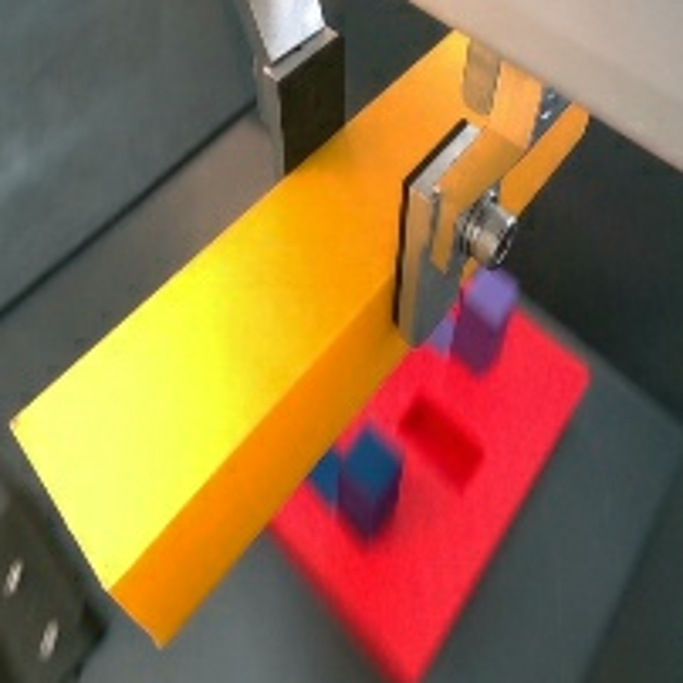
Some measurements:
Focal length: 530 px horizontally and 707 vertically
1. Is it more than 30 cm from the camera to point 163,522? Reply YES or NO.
NO
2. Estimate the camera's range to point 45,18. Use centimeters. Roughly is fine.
around 52 cm
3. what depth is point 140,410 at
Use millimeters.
around 119 mm
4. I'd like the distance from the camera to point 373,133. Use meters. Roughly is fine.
around 0.16 m
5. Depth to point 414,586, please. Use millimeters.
around 341 mm
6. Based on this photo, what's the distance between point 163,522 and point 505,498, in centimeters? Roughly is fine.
around 31 cm
